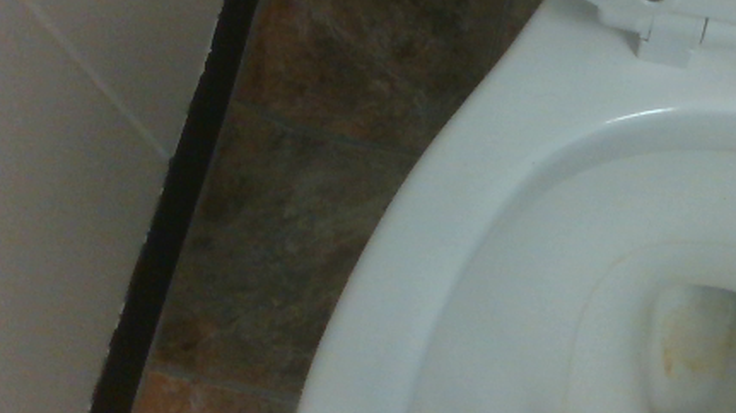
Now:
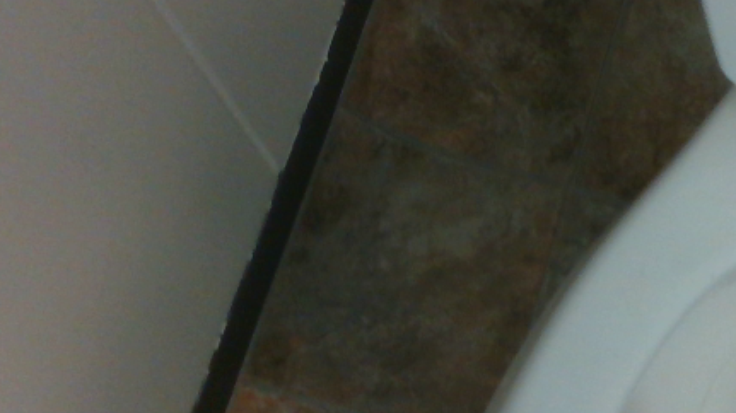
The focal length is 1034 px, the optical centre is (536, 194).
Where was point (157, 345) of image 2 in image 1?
[50, 314]
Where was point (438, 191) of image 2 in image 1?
[339, 175]
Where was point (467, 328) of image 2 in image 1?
hidden
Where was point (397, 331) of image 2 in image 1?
[306, 311]
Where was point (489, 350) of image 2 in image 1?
hidden
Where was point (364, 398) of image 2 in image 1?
[278, 377]
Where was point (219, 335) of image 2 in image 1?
[122, 316]
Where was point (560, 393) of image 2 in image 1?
[398, 279]
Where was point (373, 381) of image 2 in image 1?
[285, 360]
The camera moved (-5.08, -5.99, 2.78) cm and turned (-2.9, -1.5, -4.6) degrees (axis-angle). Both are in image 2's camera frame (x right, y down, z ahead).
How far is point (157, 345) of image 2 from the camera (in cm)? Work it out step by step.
Match in image 1: (50, 314)
Lens distortion: small
Corrected for the turn = (50, 314) rotated by (2.9, 1.5, 4.6) degrees = (78, 223)
Shift in y = 223 − 345 = -122 px
Pixels from centre = 223 − 194 = 29 px
Depth = (focal length × move down − pixels from centre × move ahead) ÷ shift = (1034 × (-5.99) − 29 × 2.78) ÷ (-122) = (-6193.66 − 80.62) ÷ (-122) = -6274.28 ÷ (-122) = 51.4 cm
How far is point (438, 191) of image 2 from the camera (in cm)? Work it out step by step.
Match in image 1: (339, 175)
Lens distortion: small
Corrected for the turn = (339, 175) rotated by (2.9, 1.5, 4.6) degrees = (371, 108)
Shift in y = 108 − 191 = -83 px
Pixels from centre = 108 − 194 = -86 px
Depth = (focal length × move down − pixels from centre × move ahead) ÷ shift = (1034 × (-5.99) − (-86) × 2.78) ÷ (-83) = (-6193.66 − (-239.08)) ÷ (-83) = -5954.58 ÷ (-83) = 71.7 cm
